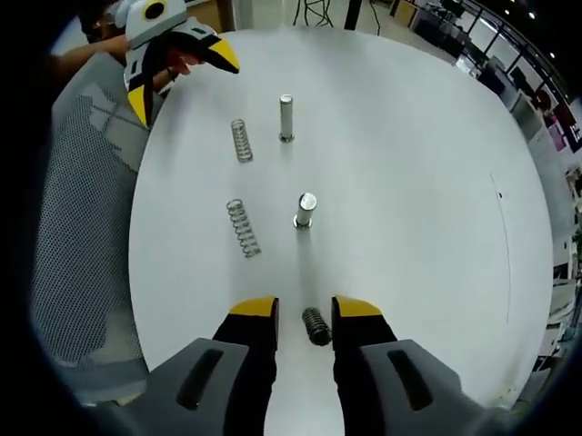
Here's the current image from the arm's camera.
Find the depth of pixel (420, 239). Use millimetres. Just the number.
175
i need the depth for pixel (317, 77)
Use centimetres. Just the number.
23.9
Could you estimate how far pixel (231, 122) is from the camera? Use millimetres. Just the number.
207
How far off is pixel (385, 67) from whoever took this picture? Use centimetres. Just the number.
26.9
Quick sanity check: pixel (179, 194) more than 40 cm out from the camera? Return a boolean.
False
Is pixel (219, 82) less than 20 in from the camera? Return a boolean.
True
